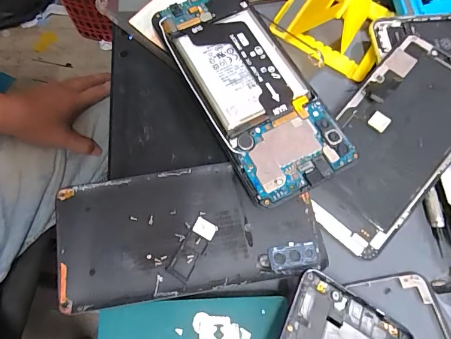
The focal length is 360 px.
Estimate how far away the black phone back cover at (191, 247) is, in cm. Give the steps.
Edge pixels: (56, 252), (313, 214)
Real size ≈ 15.9 cm
Size in the image = √((313 - 56)² + (252 - 214)²) = 260 px
Distance = focal length × real size / size in the image = 360 × 15.9 / 260 = 22.0 cm
